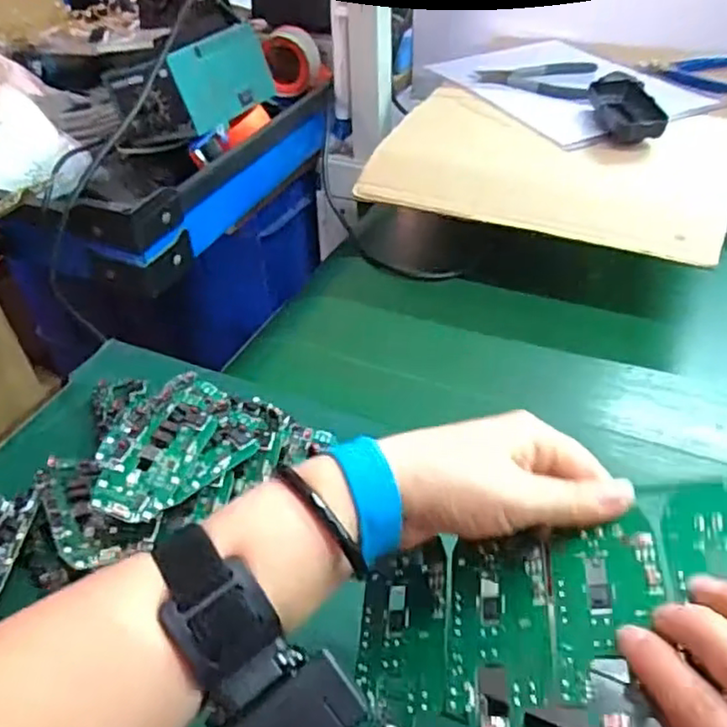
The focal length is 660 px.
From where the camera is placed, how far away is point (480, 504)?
0.910 feet

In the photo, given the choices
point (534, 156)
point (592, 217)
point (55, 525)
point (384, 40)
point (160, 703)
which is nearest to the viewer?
point (160, 703)

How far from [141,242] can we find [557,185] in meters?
0.388

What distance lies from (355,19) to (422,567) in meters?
0.618

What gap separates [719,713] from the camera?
0.695 feet

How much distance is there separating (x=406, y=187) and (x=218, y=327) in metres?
0.398

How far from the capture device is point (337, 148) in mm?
842

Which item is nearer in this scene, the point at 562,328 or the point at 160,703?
the point at 160,703

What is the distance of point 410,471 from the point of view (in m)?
0.278

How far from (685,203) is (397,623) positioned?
451 mm

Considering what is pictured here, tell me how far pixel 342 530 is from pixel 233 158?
20.35 inches

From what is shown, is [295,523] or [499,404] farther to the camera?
[499,404]

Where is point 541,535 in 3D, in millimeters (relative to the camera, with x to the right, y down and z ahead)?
(83, 80, 306)

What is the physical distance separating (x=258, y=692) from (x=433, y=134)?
57.9 cm

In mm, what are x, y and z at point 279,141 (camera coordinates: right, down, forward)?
(-95, -251, 741)

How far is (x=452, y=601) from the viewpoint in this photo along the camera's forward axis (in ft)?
1.007

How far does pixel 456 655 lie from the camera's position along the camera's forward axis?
0.947 feet

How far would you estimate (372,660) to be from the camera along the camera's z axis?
309 millimetres

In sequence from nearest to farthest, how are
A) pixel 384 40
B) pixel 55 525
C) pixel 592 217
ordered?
1. pixel 55 525
2. pixel 592 217
3. pixel 384 40

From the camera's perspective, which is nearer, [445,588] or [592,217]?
[445,588]

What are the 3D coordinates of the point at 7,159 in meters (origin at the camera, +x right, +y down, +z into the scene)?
(-0.348, -0.200, 0.642)

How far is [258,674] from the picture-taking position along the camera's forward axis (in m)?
0.256

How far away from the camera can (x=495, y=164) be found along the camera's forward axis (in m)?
0.655
